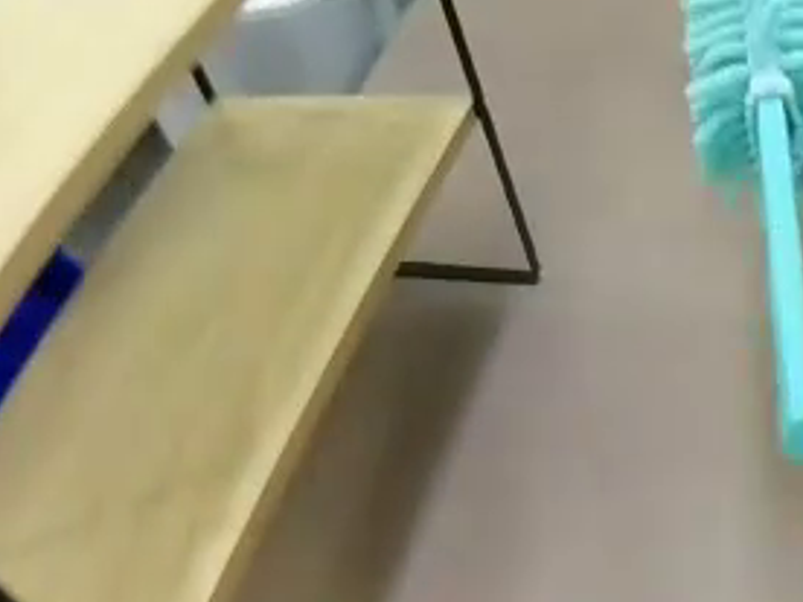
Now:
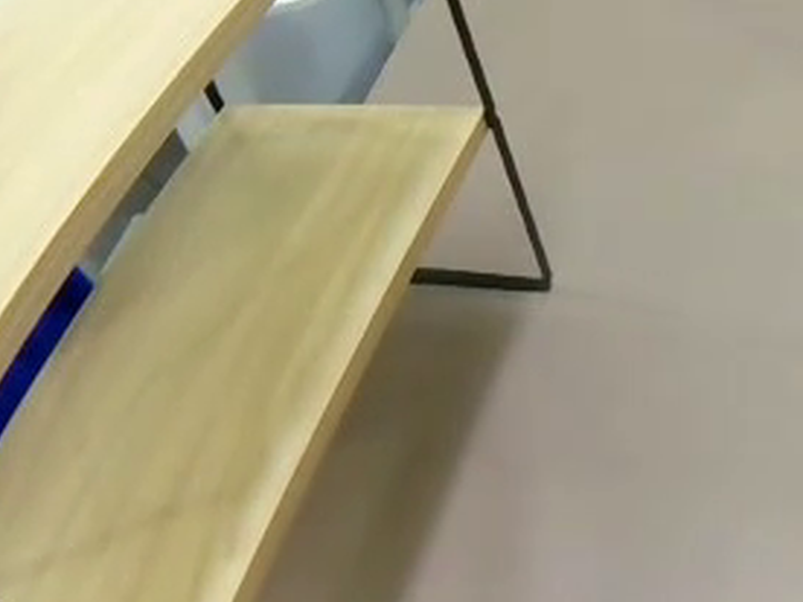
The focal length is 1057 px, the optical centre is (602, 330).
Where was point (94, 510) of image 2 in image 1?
[82, 489]
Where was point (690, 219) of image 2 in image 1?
[677, 214]
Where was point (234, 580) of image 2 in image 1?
[221, 555]
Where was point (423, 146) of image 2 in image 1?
[412, 135]
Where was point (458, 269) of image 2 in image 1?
[445, 262]
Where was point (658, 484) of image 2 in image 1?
[645, 471]
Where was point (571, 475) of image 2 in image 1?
[558, 463]
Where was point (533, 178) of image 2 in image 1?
[522, 175]
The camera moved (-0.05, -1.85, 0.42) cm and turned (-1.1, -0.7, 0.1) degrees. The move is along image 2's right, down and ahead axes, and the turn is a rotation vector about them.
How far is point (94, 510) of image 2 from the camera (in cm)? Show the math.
Match in image 1: (82, 489)
Lens distortion: too large to triangulate
Depth by eye: about 47.7 cm
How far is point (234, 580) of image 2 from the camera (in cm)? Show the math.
Match in image 1: (221, 555)
Lens distortion: too large to triangulate
Depth by eye: about 43.8 cm
